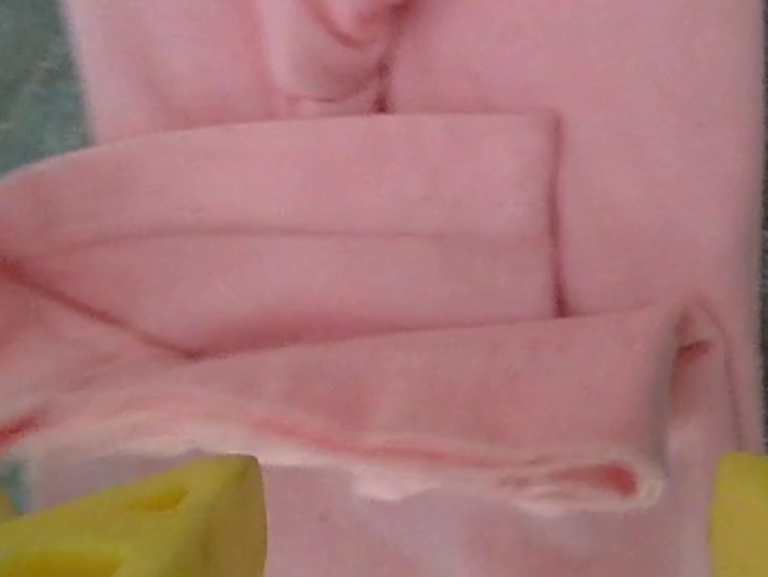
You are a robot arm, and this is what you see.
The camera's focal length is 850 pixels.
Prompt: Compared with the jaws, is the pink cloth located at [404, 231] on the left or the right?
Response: I'd say left.

